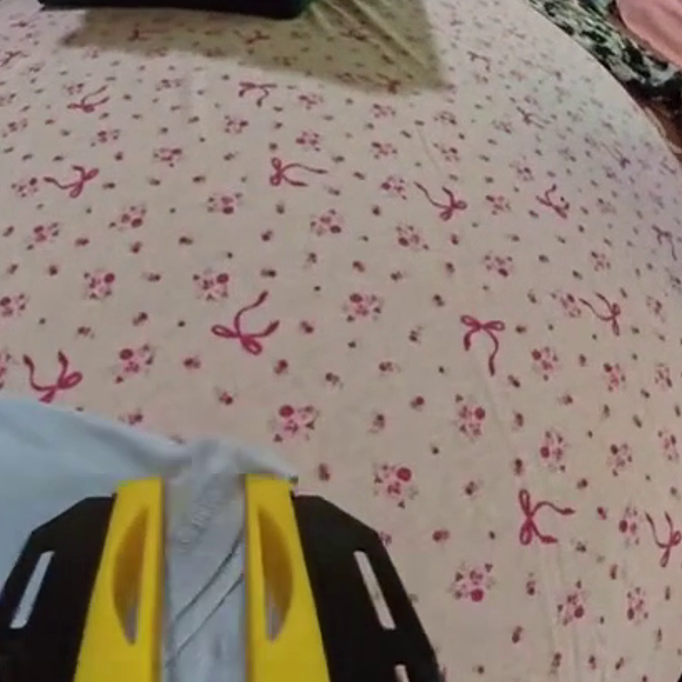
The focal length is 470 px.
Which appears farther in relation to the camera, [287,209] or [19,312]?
[287,209]

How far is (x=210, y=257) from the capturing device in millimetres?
209

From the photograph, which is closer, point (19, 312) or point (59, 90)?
point (19, 312)

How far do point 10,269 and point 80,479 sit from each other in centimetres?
11.6

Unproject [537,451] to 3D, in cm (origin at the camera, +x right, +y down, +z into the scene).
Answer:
(8.8, 4.2, 19.9)

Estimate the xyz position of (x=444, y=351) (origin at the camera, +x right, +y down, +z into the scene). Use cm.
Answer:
(4.5, 0.3, 21.1)

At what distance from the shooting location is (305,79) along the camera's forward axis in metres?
0.303

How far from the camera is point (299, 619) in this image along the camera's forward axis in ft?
0.228

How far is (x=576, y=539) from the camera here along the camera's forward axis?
184mm

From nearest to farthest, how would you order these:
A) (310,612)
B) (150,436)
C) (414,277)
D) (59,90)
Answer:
(310,612) → (150,436) → (414,277) → (59,90)

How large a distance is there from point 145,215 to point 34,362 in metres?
0.091

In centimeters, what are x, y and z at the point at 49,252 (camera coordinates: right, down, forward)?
(-13.2, -5.0, 19.5)

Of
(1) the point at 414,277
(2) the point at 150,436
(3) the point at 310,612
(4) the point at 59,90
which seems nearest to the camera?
(3) the point at 310,612

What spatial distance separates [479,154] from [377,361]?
0.581 ft

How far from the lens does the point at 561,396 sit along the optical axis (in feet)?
0.712

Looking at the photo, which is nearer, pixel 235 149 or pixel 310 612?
pixel 310 612

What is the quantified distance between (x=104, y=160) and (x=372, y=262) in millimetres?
152

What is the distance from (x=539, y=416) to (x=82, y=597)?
19.8 centimetres

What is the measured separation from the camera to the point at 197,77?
0.942 feet

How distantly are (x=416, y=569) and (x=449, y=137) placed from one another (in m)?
0.256

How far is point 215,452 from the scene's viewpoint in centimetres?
16.2

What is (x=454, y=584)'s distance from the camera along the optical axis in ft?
0.530

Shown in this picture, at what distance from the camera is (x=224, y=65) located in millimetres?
299
